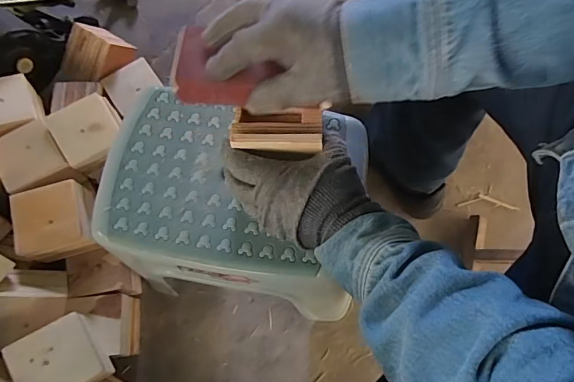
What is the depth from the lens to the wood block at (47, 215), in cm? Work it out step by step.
Opposite edges: (10, 211), (92, 211)
True size across the line of sight: about 13.0 cm
Size in the image = 92 - 10 = 82 px
Focal length: about 420 px
Depth = focal length * true size / size in the image = 420 * 13.0 / 82 = 66.6 cm
